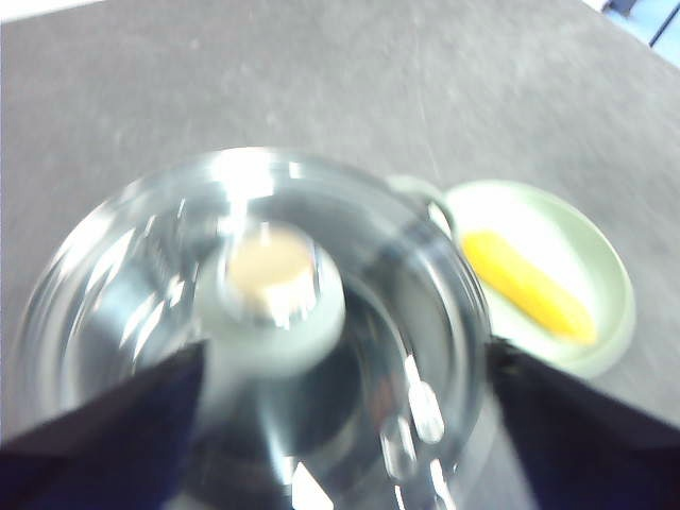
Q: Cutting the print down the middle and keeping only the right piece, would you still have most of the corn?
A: Yes.
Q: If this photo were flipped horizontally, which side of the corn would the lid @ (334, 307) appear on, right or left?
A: Right.
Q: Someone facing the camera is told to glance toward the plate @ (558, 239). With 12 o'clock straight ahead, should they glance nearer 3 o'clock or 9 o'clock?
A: 9 o'clock.
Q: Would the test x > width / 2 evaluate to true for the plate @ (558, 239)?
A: Yes.
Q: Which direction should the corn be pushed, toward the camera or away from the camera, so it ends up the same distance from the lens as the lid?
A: Toward the camera.
